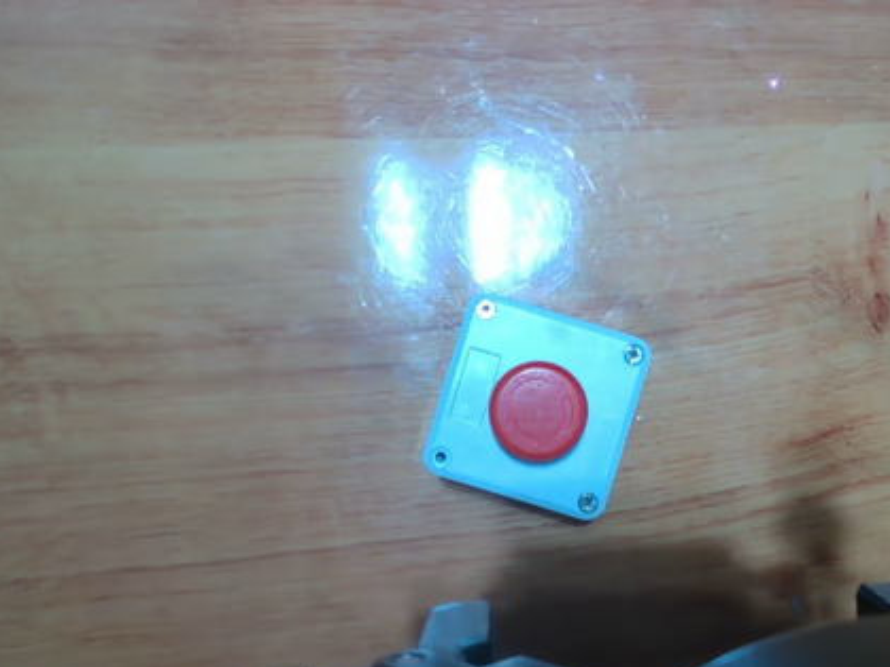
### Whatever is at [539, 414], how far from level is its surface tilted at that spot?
1°.

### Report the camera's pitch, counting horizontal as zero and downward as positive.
86°.

